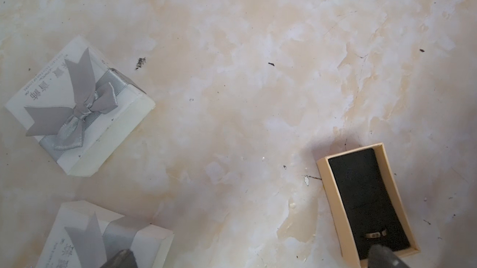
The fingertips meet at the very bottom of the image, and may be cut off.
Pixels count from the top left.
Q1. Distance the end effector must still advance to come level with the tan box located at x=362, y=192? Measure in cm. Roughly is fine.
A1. 9 centimetres

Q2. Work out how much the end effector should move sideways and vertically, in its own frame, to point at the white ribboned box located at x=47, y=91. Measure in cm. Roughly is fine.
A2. left 15 centimetres and up 3 centimetres

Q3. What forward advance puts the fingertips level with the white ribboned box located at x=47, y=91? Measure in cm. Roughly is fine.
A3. 11 centimetres

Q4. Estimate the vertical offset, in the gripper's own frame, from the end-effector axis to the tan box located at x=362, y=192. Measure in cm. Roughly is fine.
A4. down 4 centimetres

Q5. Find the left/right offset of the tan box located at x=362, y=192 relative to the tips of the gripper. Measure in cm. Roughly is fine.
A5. right 9 centimetres

